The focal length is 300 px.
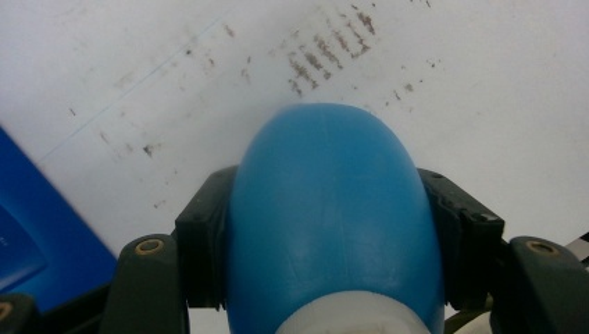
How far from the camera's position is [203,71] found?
211 millimetres

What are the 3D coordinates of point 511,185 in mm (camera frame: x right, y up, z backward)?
(171, -14, -235)

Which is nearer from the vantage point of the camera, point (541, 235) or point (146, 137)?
point (146, 137)

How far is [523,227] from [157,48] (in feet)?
1.019

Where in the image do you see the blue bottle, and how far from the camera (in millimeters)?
(334, 215), 72 millimeters

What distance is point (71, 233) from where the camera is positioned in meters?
0.212

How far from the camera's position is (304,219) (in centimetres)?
7.2

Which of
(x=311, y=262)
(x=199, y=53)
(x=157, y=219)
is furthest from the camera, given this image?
(x=157, y=219)

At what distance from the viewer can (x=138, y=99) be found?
0.213 metres

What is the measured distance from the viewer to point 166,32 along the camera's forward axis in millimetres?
205

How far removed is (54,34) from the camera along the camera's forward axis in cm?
20.3

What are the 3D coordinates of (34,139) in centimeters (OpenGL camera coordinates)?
(-18.9, 2.0, -21.6)

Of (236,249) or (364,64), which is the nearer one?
(236,249)

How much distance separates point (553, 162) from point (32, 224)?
37.3 centimetres

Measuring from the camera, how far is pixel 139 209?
0.751 feet

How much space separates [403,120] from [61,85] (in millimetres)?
245

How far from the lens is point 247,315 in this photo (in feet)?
0.234

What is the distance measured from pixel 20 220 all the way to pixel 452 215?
0.237m
